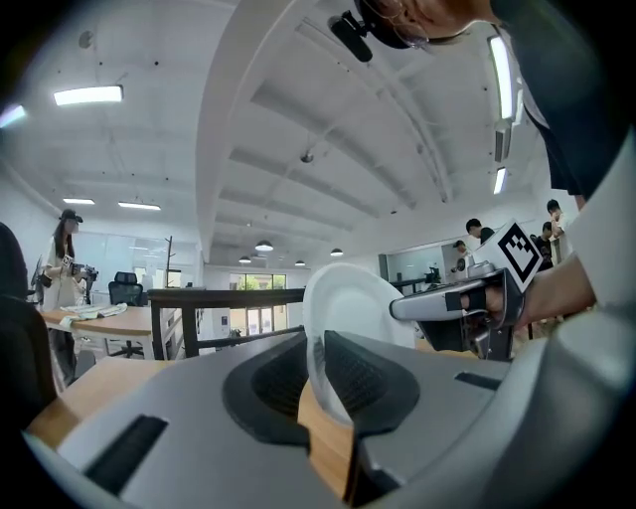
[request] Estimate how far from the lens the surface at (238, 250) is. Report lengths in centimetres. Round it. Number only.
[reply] 621
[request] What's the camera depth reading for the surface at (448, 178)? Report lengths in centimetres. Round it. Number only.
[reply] 301
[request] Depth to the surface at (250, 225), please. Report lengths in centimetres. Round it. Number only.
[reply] 441
